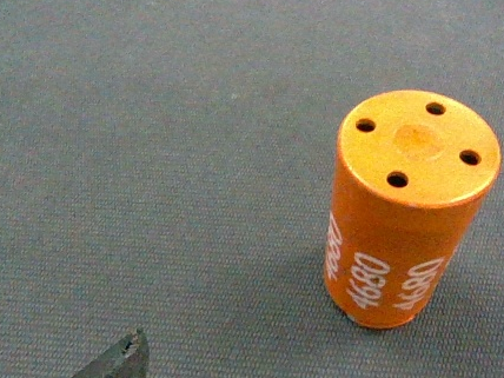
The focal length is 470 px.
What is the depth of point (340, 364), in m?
0.17
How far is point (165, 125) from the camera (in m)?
0.24
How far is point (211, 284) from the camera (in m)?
0.18
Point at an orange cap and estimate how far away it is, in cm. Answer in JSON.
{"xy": [417, 167], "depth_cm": 12.0}
